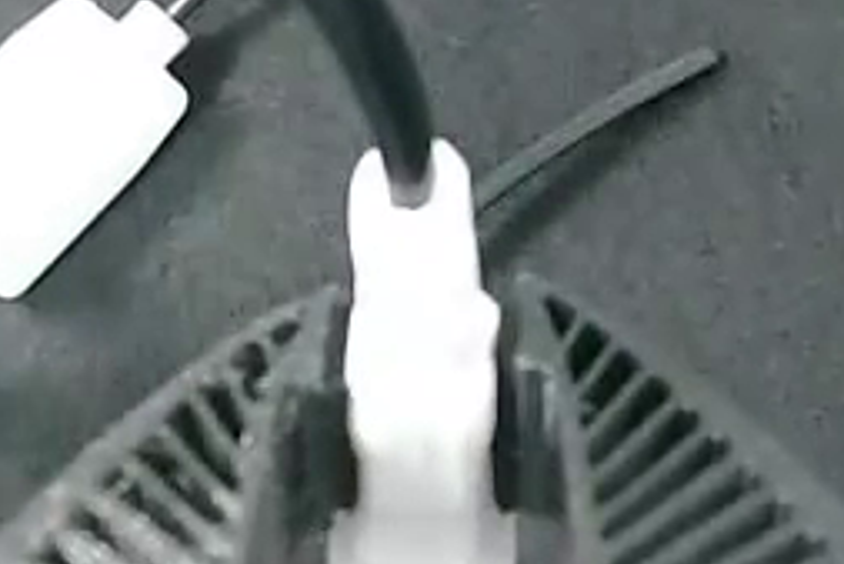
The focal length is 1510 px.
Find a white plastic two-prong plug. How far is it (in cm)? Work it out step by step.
Location: (411, 428)
Opposite edges: (345, 382), (495, 382)
Apparent span = 495 − 345 = 150 px
Actual span ≈ 1.2 cm
Distance from the camera = focal length × actual span / apparent span = 1510 × 1.2 / 150 = 12.1 cm
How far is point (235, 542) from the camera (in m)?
0.097
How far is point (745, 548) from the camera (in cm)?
9.5
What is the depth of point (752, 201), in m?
0.230
